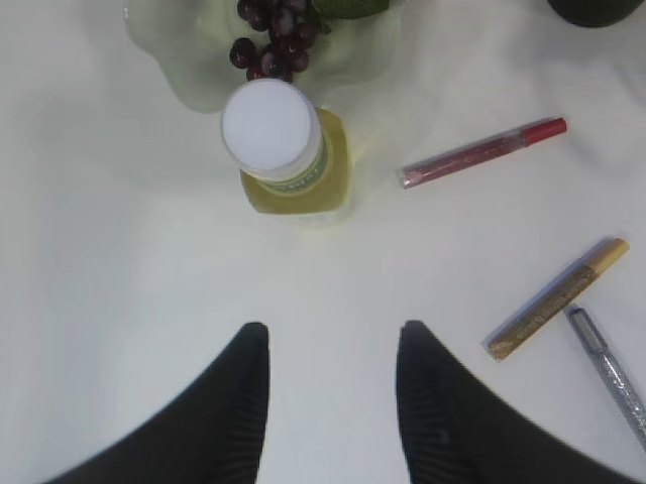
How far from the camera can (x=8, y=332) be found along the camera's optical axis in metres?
0.413

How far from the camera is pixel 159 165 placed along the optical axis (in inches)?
16.28

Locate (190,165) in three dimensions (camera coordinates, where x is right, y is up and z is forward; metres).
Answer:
(-0.110, 0.049, 0.411)

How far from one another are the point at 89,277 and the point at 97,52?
0.623ft

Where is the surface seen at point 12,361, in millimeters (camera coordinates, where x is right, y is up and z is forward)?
(-255, -112, 411)

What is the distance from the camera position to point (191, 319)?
0.402 metres

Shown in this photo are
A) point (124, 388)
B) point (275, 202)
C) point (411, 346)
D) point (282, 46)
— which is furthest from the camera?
point (124, 388)

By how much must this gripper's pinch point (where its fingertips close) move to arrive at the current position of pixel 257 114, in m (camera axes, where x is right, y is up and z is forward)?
(-0.029, 0.077, 0.080)

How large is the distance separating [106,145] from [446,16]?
0.299 meters

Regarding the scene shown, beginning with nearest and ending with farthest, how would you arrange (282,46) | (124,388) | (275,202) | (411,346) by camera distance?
1. (411,346)
2. (275,202)
3. (282,46)
4. (124,388)

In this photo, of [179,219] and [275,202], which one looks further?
[179,219]

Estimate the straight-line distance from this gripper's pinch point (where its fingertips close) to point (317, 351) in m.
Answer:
0.281

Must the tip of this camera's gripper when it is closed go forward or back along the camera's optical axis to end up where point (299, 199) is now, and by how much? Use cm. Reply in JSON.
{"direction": "forward", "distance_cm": 14.0}

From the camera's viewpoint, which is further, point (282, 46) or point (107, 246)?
point (107, 246)

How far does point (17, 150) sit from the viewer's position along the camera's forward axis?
424 mm

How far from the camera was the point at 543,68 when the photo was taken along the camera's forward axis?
39.5 centimetres

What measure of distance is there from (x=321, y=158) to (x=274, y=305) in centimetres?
19.2

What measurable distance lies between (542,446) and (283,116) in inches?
6.15

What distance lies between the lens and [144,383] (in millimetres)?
401

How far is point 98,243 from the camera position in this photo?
413 mm

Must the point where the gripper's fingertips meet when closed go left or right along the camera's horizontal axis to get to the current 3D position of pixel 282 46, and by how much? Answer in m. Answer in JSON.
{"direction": "left", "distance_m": 0.033}

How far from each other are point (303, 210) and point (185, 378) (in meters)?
0.211

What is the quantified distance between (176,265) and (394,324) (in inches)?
7.17

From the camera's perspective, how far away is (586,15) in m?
0.382

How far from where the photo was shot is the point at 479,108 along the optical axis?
39.6 centimetres

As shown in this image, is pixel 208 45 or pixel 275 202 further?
pixel 208 45

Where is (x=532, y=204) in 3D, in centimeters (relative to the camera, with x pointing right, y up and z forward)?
(16.2, 1.7, 38.7)
